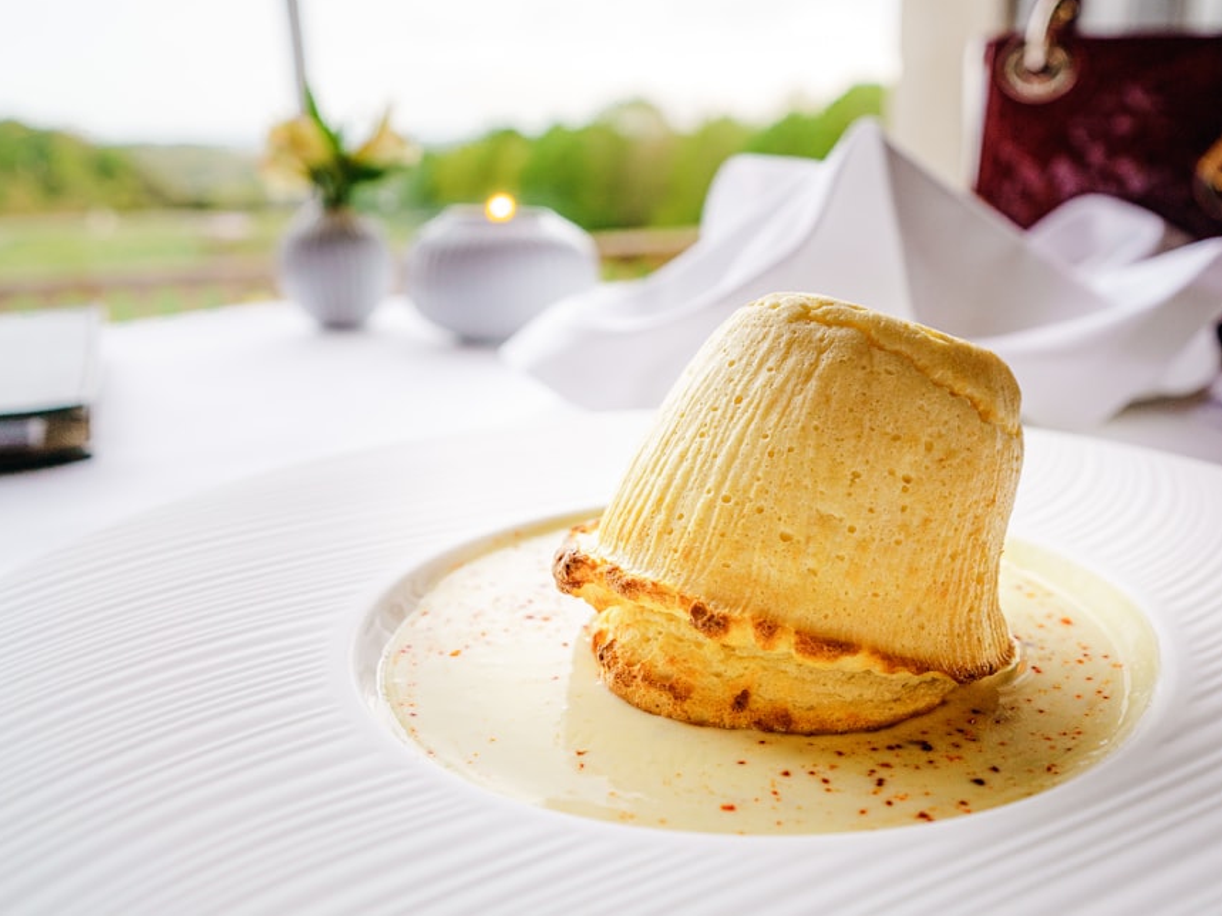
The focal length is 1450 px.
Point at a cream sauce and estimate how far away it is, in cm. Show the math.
Position in the image: (750, 783)
Edge pixels: (386, 697), (1137, 714)
Apparent span = sqrt((1137 - 386)^2 + (714 - 697)^2) = 751 px
Physical span ≈ 13.1 cm
Distance = focal length * physical span / apparent span = 1450 * 13.1 / 751 = 25.3 cm
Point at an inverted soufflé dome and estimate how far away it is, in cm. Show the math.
Position in the image: (807, 524)
Edge pixels: (628, 699), (990, 353)
Apparent span = sqrt((990 - 628)^2 + (699 - 353)^2) = 501 px
Physical span ≈ 9.0 cm
Distance = focal length * physical span / apparent span = 1450 * 9.0 / 501 = 26.0 cm
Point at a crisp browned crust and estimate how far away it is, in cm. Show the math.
Position in the image: (724, 626)
Edge pixels: (554, 566), (993, 673)
Apparent span = sqrt((993 - 554)^2 + (673 - 566)^2) = 452 px
Physical span ≈ 8.0 cm
Distance = focal length * physical span / apparent span = 1450 * 8.0 / 452 = 25.7 cm
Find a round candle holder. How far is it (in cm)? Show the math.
Position in the image: (495, 268)
Edge pixels: (406, 282), (598, 252)
Apparent span = sqrt((598 - 406)^2 + (282 - 252)^2) = 194 px
Physical span ≈ 7.1 cm
Distance = focal length * physical span / apparent span = 1450 * 7.1 / 194 = 53.1 cm
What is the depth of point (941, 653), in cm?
26.1
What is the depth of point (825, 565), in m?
0.256
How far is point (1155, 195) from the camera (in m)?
0.509
